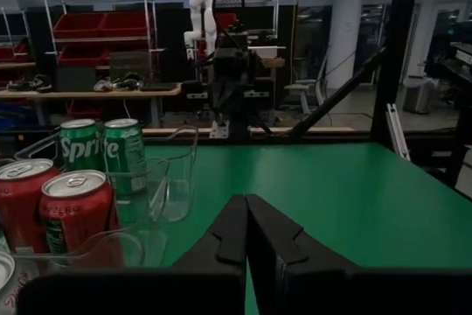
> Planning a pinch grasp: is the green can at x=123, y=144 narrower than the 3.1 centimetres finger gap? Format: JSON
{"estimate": false}
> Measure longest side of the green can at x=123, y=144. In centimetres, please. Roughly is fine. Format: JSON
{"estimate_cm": 13}
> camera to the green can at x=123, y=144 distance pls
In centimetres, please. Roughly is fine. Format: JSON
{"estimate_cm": 46}
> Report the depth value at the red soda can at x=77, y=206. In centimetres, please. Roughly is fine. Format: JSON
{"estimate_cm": 25}
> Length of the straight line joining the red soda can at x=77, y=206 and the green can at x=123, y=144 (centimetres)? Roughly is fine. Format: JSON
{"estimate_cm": 23}
